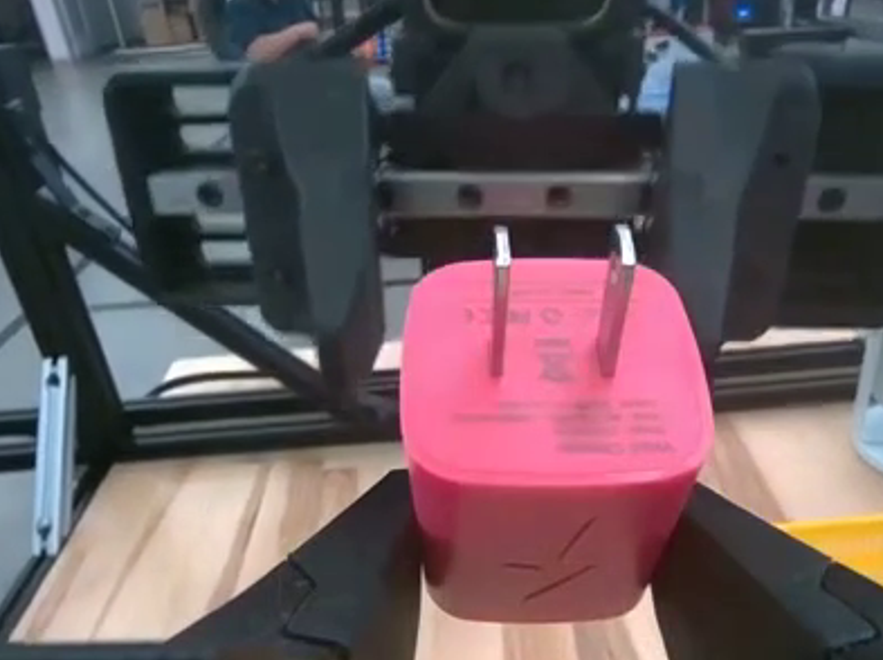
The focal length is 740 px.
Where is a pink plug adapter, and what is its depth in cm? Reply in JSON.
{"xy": [556, 382], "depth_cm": 8.1}
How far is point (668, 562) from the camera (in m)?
0.092
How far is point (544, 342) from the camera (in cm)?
8.5
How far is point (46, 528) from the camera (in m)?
0.543
